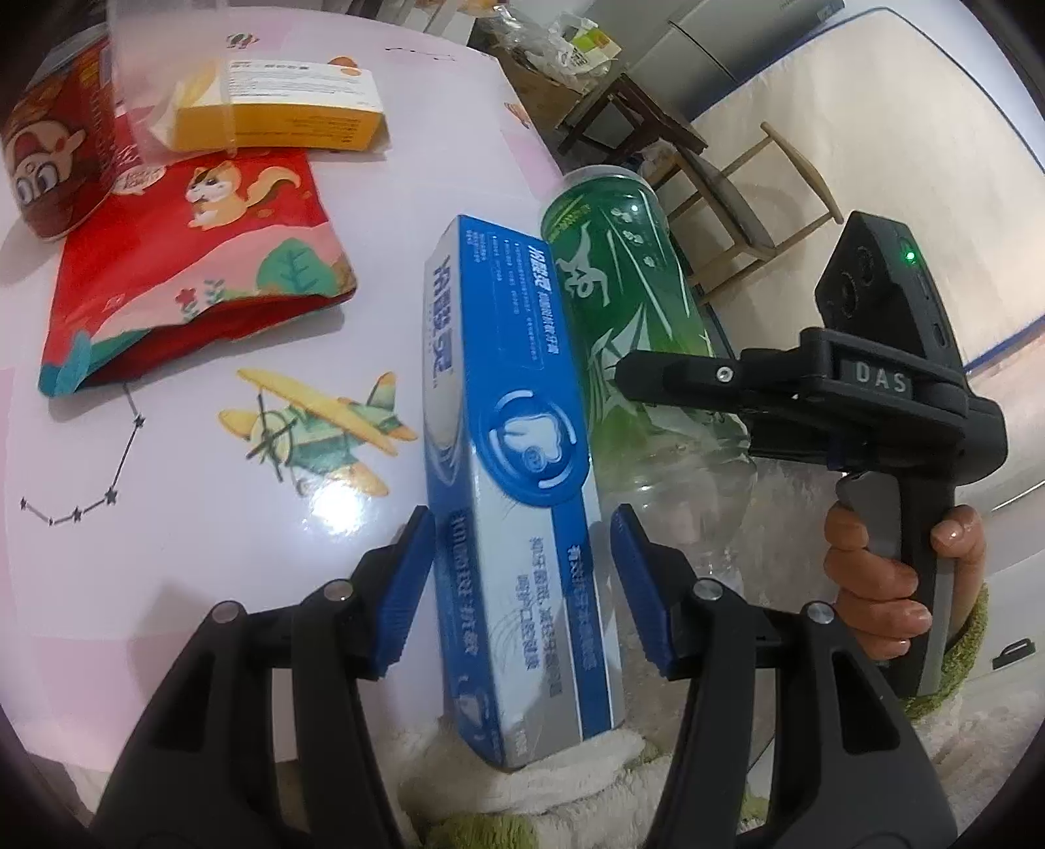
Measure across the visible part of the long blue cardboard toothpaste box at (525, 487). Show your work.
True span ≈ 5.6 cm
Endpoints: (428, 496), (594, 482)
Span in the image = √((594 − 428)² + (496 − 482)²) = 167 px
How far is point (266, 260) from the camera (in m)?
0.123
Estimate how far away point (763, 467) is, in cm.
130.9
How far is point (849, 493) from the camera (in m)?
0.125
